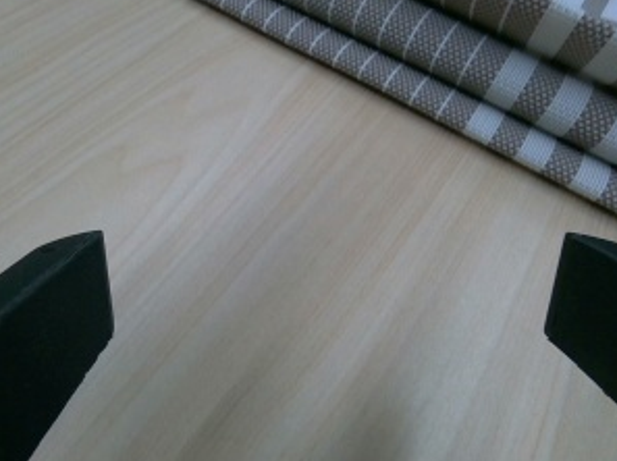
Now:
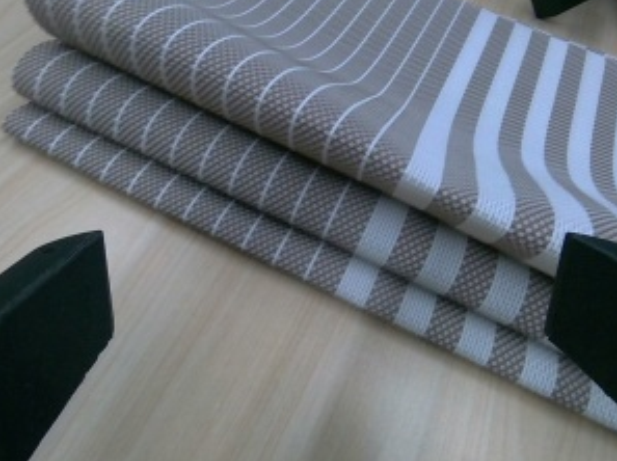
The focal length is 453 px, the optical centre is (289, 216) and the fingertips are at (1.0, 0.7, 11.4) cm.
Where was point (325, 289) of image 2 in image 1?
[455, 125]
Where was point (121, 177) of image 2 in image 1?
[281, 26]
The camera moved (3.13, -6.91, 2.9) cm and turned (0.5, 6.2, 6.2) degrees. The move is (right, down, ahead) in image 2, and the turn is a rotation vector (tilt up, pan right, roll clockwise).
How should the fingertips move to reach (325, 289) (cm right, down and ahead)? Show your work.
In image 1: (455, 125)
Lens distortion: small
With the camera's turn undone = (455, 125) rotated by (-0.5, -6.2, -6.2) degrees = (391, 118)
Parallax in y = 118 - 289 = -171 px
Pixels from centre = 118 - 216 = -98 px
Depth = (focal length × move down - pixels from centre × move ahead) / parallax = (453 × (-6.91) - (-98) × 2.9) / (-171) = (-3130.23 - (-284.2)) / (-171) = -2846.03 / (-171) = 16.6 cm
Right of the camera = (x - centre x) × depth / focal length = (325 - 289) × 16.6 / 453 = 1.3 cm
Down from the camera = (y - centre y) × depth / focal length = (289 - 216) × 16.6 / 453 = 2.7 cm
From the fingertips = (right, down, depth) - fingertips = (1.3, 2.7, 16.6) - (1.0, 0.7, 11.4) = (0.3, 2.0, 5.2) cm
Would closing now pinch that exact spot? no
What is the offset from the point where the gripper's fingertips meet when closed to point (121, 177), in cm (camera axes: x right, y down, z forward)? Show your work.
In image 1: (281, 26)
Lens distortion: small
With the camera's turn undone = (281, 26) rotated by (-0.5, -6.2, -6.2) degrees = (211, 33)
Parallax in y = 33 - 177 = -144 px
Pixels from centre = 33 - 216 = -183 px
Depth = (focal length × move down - pixels from centre × move ahead) / parallax = (453 × (-6.91) - (-183) × 2.9) / (-144) = (-3130.23 - (-530.7)) / (-144) = -2599.53 / (-144) = 18.1 cm
Right of the camera = (x - centre x) × depth / focal length = (121 - 289) × 18.1 / 453 = -6.7 cm
Down from the camera = (y - centre y) × depth / focal length = (177 - 216) × 18.1 / 453 = -1.6 cm
From the fingertips = (right, down, depth) - fingertips = (-6.7, -1.6, 18.1) - (1.0, 0.7, 11.4) = (-7.7, -2.3, 6.7) cm
Would closing now pinch that exact spot? no
